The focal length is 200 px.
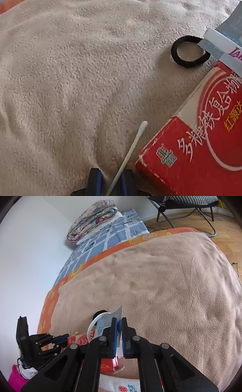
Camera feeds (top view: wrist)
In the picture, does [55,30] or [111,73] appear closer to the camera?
[111,73]

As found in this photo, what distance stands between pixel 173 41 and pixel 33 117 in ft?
0.471

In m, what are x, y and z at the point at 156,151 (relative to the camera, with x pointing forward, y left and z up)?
(0.108, -0.020, -0.030)

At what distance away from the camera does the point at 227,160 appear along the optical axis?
10.3 cm

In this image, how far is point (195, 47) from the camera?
0.176m

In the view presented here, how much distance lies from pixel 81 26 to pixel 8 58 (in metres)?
0.083

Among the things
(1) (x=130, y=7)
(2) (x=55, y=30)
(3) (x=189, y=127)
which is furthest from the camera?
(1) (x=130, y=7)

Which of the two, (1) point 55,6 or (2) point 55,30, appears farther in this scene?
(1) point 55,6

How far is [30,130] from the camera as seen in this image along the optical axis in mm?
134

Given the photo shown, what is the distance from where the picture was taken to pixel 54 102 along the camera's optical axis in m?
0.146

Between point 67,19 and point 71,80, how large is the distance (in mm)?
92

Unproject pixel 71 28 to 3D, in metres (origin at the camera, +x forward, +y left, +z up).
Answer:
(0.196, 0.051, 0.076)

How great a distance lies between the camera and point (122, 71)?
0.530ft

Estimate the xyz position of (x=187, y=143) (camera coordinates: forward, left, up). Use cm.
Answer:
(11.0, -3.9, -2.6)

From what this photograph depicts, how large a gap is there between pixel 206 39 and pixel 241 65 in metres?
0.038

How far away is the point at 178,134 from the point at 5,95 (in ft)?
0.464

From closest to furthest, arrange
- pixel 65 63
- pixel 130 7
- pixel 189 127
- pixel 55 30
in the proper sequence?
pixel 189 127, pixel 65 63, pixel 55 30, pixel 130 7

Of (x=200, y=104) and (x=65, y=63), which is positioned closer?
(x=200, y=104)

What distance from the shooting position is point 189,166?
0.336 feet

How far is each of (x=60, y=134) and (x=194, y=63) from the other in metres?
0.122

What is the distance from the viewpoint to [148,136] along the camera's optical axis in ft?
0.430

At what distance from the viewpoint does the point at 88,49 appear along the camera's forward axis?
0.579 feet

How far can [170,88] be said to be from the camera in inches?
5.97
